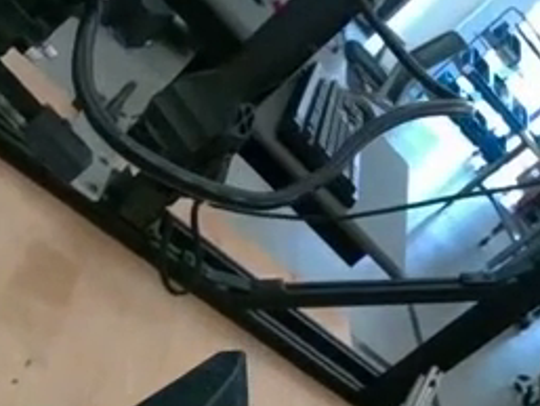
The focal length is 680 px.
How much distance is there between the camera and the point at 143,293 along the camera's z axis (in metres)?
0.634

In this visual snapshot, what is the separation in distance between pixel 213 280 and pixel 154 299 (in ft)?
0.235

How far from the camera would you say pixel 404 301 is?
0.699 metres

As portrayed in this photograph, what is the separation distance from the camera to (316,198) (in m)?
0.957

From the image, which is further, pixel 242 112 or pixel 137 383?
pixel 242 112

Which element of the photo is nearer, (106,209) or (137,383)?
(137,383)

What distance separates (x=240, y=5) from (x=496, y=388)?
10.404ft

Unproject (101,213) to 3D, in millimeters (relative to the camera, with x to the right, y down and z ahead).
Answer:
(-154, 11, 647)

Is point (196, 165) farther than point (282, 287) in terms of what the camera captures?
No

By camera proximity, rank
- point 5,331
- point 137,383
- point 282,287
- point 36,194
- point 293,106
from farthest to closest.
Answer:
point 293,106 → point 282,287 → point 36,194 → point 137,383 → point 5,331

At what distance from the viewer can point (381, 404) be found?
30.38 inches

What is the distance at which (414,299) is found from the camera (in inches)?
27.49

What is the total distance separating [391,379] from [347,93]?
0.717 m

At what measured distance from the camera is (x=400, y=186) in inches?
49.26

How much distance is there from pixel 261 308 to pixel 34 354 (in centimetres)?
27.0

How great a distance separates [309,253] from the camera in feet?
3.234

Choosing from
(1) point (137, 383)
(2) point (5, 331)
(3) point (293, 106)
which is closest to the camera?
(2) point (5, 331)

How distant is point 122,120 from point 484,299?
0.443m

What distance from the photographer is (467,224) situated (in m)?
5.195

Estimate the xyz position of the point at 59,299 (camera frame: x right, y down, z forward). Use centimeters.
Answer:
(-16.5, 7.7, 55.0)

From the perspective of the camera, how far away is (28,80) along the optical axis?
73.0 cm

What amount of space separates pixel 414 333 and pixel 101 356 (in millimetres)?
3164

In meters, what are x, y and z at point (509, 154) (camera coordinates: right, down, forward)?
(1.715, -0.343, 4.772)
